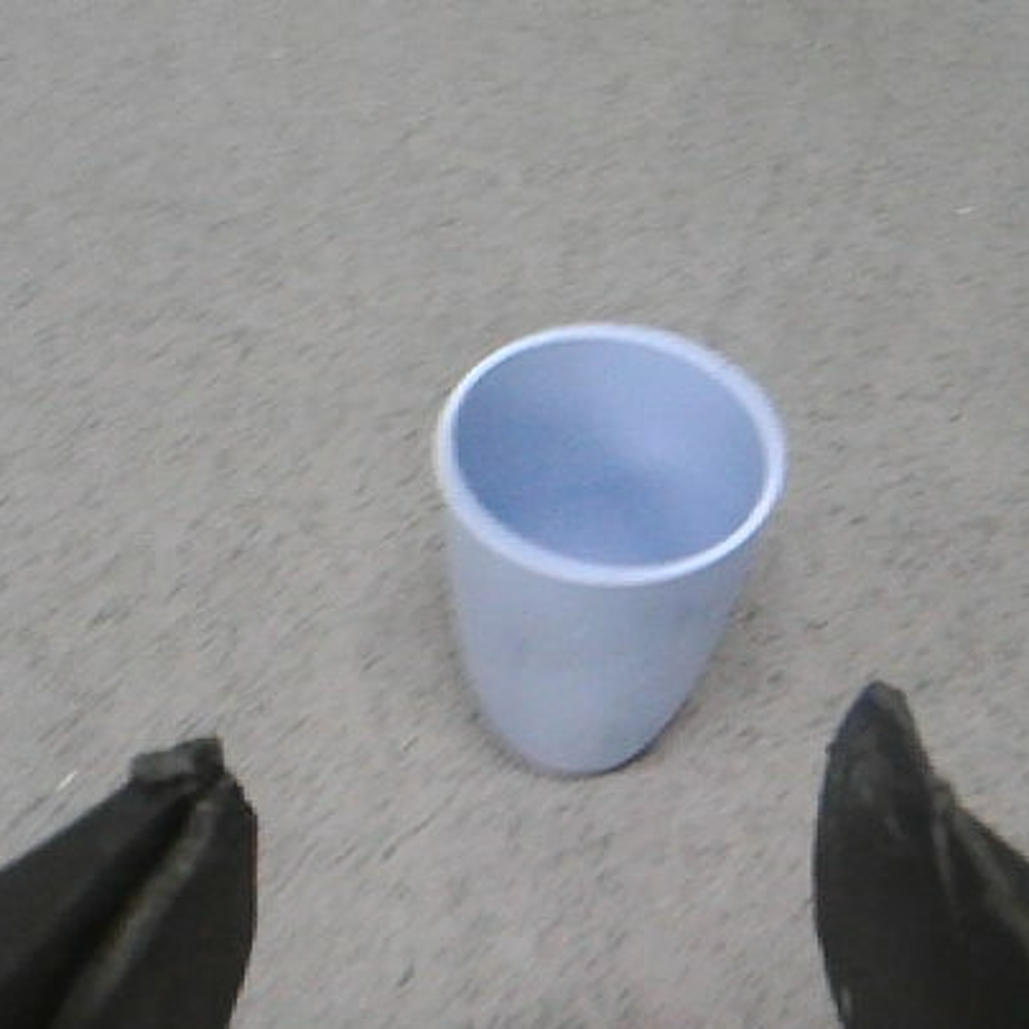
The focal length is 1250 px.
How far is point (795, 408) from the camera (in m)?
0.448
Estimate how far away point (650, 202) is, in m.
0.523
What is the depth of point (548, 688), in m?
0.302
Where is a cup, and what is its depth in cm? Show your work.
Position in the image: (604, 457)
Endpoints: (593, 325), (646, 745)
Size in pixels = √((646 - 593)² + (745 - 325)²) = 423 px
Real size ≈ 11.2 cm
Depth = focal length · real size / size in pixels = 1250 · 11.2 / 423 = 33.1 cm
